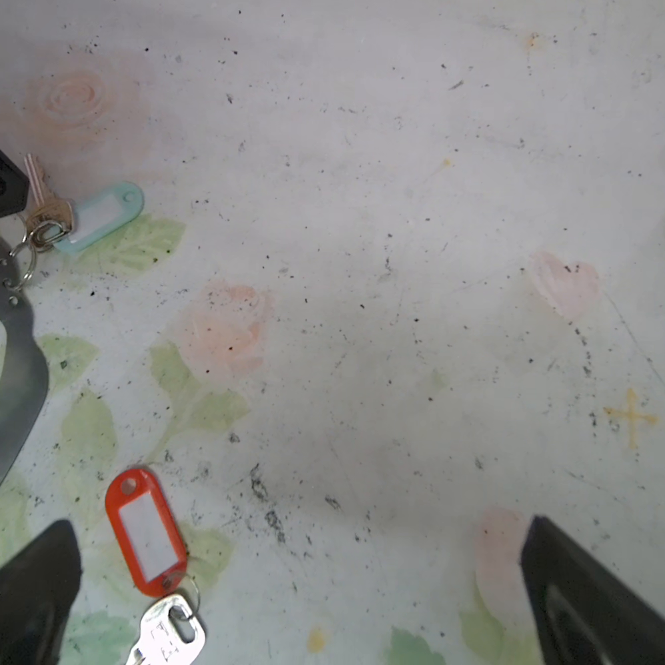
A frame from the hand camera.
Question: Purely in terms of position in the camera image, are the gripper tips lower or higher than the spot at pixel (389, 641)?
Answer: Higher.

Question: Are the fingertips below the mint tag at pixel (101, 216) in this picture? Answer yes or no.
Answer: Yes.

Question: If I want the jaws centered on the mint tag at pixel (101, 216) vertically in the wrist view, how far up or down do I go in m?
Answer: Up by 0.014 meters.

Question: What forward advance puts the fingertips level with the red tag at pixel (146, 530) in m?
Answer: Approx. 0.065 meters.

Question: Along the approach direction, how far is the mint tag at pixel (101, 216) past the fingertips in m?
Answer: Approx. 0.162 meters.

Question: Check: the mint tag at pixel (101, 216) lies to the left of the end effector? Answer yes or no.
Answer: Yes.

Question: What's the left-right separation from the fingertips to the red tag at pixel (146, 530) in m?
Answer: Left by 0.062 meters.

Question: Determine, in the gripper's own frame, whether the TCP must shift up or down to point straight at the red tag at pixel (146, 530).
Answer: Down.

